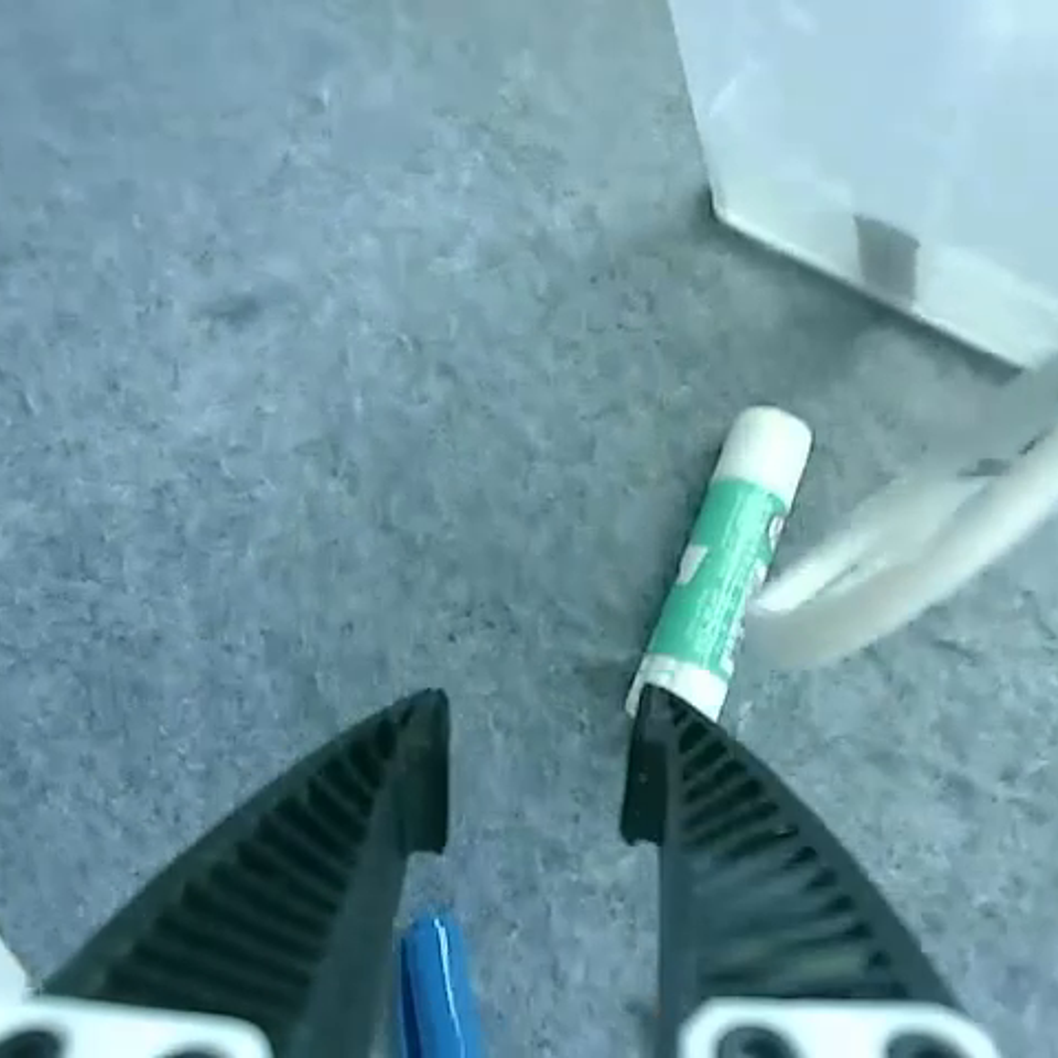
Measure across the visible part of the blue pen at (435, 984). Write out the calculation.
Real size ≈ 1.3 cm
Edges: (402, 984), (470, 984)
Size in pixels = 470 - 402 = 68 px
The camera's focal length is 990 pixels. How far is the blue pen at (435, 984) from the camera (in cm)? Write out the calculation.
Depth = focal length * real size / size in pixels = 990 * 1.3 / 68 = 18.9 cm
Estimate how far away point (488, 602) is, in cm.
23.7
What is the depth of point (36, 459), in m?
0.26
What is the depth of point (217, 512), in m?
0.25
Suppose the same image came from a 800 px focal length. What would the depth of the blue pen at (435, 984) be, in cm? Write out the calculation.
Depth = focal length * real size / size in pixels = 800 * 1.3 / 68 = 15.3 cm
